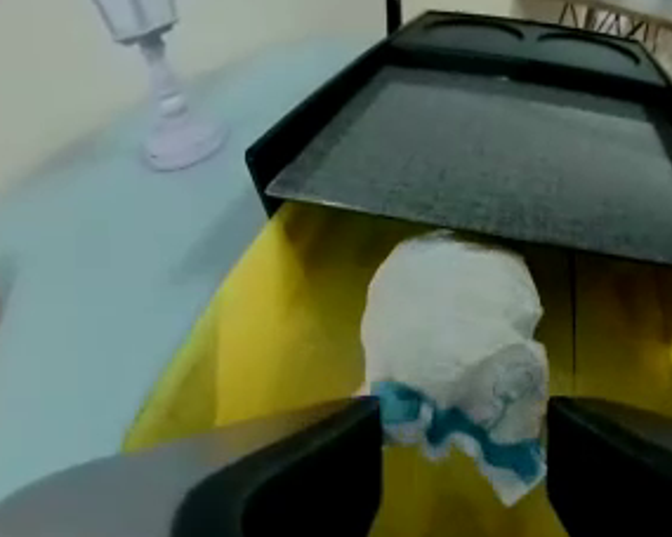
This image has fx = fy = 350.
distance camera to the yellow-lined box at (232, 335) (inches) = 6.0
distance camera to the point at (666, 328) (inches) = 4.7
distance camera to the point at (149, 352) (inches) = 7.9
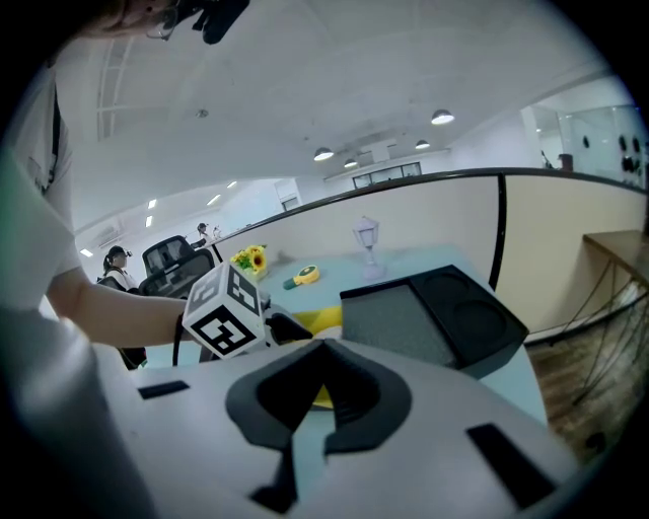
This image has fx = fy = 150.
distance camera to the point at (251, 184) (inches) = 219.6
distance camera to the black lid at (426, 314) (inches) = 8.4
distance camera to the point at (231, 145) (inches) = 103.9
